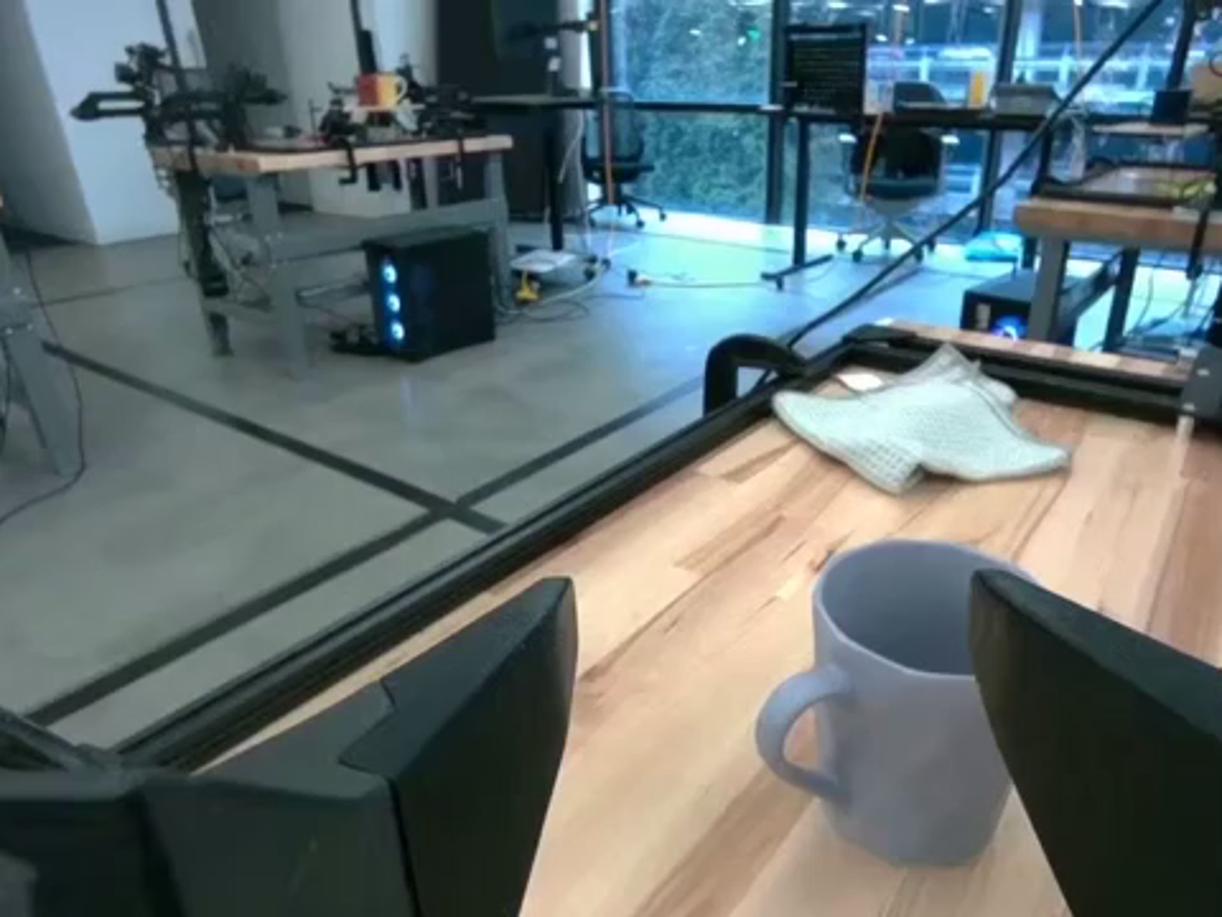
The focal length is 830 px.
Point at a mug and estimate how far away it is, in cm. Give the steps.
Location: (907, 780)
Edges: (877, 855), (896, 540)
Apparent size = sqrt((896 - 877)^2 + (855 - 540)^2) = 316 px
Actual size: about 12.1 cm
Distance = focal length * actual size / apparent size = 830 * 12.1 / 316 = 31.8 cm
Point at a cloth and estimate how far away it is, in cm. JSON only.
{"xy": [930, 424], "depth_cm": 65.8}
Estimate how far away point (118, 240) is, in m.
5.068
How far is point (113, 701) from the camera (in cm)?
156.7
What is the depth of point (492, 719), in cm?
7.5
